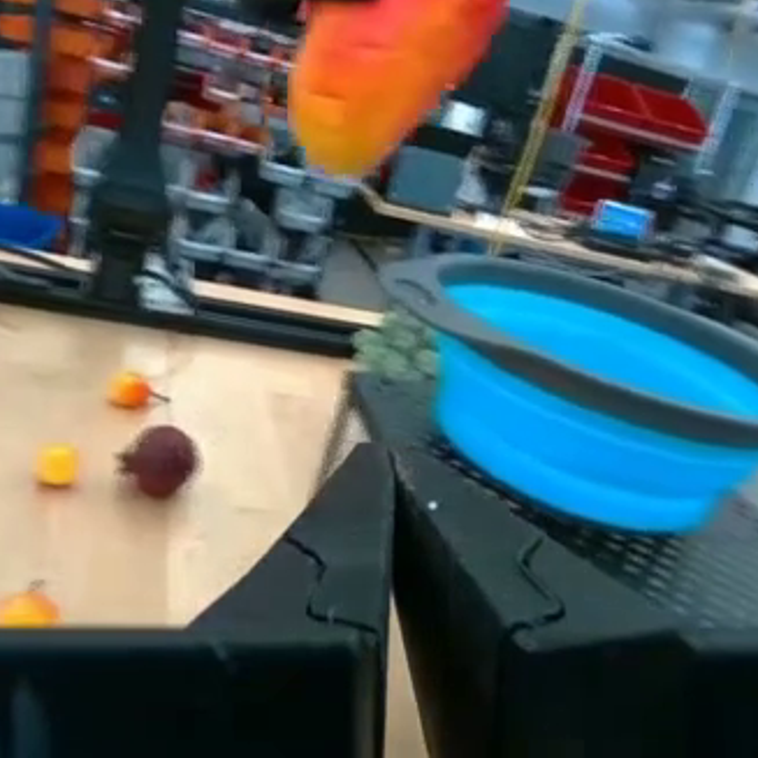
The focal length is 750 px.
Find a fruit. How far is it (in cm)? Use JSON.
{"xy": [158, 460], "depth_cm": 51.0}
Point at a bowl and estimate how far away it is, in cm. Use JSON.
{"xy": [617, 406], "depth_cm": 28.5}
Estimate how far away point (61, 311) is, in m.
0.779
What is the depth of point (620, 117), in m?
4.832
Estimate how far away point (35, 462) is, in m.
0.525
